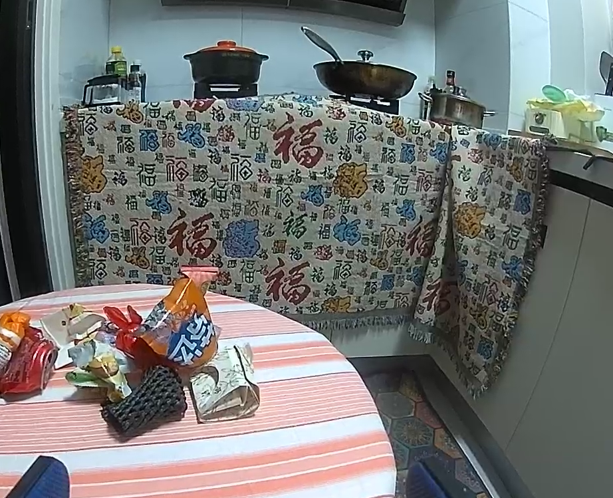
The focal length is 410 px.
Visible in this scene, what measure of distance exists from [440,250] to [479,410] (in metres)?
0.421

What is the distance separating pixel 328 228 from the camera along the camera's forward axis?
102.4cm

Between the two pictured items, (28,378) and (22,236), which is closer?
(28,378)

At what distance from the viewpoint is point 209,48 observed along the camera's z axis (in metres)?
1.182

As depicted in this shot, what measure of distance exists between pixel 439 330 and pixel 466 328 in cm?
13.0

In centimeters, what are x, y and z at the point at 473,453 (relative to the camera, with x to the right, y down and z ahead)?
(45.8, 49.6, 90.4)

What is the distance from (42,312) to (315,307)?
718mm

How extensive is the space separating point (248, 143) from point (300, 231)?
24.8 cm

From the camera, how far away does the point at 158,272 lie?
3.199 feet

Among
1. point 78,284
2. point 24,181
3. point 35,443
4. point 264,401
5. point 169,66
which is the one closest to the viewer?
point 35,443

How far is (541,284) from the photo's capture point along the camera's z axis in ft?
2.537

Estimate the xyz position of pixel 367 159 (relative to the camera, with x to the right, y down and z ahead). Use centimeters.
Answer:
(15.3, -22.2, 99.1)

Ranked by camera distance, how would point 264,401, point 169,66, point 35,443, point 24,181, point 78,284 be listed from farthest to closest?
point 169,66
point 78,284
point 24,181
point 264,401
point 35,443

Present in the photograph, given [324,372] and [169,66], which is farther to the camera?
[169,66]

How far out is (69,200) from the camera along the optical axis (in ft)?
2.883

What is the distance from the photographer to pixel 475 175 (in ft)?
3.102

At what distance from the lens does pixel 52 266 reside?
0.863 meters

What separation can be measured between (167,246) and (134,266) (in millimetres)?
102

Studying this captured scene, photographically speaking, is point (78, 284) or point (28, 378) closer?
point (28, 378)

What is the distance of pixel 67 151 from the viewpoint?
2.765 feet

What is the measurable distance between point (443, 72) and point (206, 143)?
136.4cm

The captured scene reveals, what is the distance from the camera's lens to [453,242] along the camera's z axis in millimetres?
1020

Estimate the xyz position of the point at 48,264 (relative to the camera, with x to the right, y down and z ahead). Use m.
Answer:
(-0.625, 0.016, 0.862)
